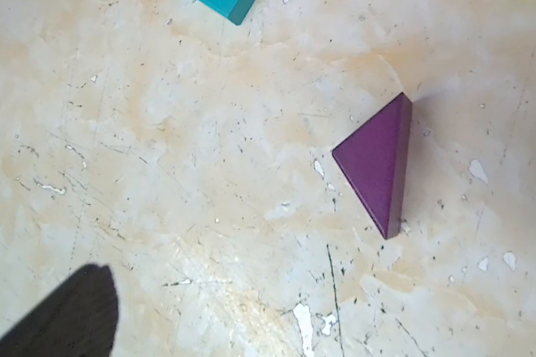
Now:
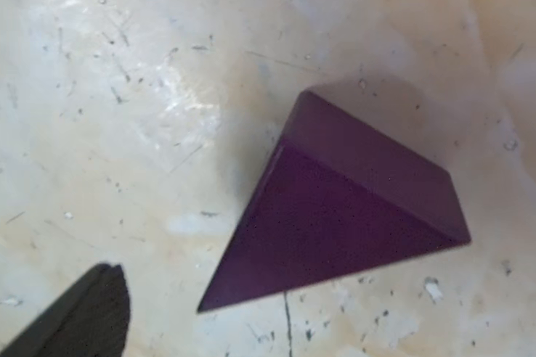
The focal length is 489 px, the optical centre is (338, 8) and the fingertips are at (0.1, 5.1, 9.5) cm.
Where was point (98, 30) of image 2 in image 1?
[232, 118]
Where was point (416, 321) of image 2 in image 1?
[400, 249]
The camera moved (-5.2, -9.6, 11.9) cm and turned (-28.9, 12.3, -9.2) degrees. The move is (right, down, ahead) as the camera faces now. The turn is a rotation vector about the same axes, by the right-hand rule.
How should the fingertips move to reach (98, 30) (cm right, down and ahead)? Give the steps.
In image 1: (232, 118)
Lens distortion: small
With the camera's turn undone = (232, 118) rotated by (28.9, -12.3, 9.2) degrees = (112, -166)
Parallax in y = -166 - 30 = -196 px
Pixels from centre = -166 - 8 = -174 px
Depth = (focal length × move down - pixels from centre × move ahead) / parallax = (489 × (-9.6) - (-174) × 11.9) / (-196) = (-4694.4 - (-2070.6)) / (-196) = -2623.8 / (-196) = 13.4 cm
Right of the camera = (x - centre x) × depth / focal length = (98 - 338) × 13.4 / 489 = -6.6 cm
Down from the camera = (y - centre y) × depth / focal length = (30 - 8) × 13.4 / 489 = 0.6 cm
Offset = (right, down, depth) - fingertips = (-6.6, 0.6, 13.4) - (0.1, 5.1, 9.5) = (-6.7, -4.5, 3.9) cm
If I closed now, would that point be between the fingertips? no
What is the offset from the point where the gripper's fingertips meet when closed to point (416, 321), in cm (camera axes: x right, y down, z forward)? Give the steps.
In image 1: (400, 249)
Lens distortion: small
With the camera's turn undone = (400, 249) rotated by (28.9, -12.3, 9.2) degrees = (275, -17)
Parallax in y = -17 - 321 = -338 px
Pixels from centre = -17 - 8 = -25 px
Depth = (focal length × move down - pixels from centre × move ahead) / parallax = (489 × (-9.6) - (-25) × 11.9) / (-338) = (-4694.4 - (-297.5)) / (-338) = -4396.9 / (-338) = 13.0 cm
Right of the camera ≈ 2.1 cm
Down from the camera ≈ 7.8 cm
Offset = (right, down, depth) - fingertips = (2.1, 7.8, 13.0) - (0.1, 5.1, 9.5) = (2.0, 2.7, 3.5) cm
If I closed now, would that point be between the fingertips? no
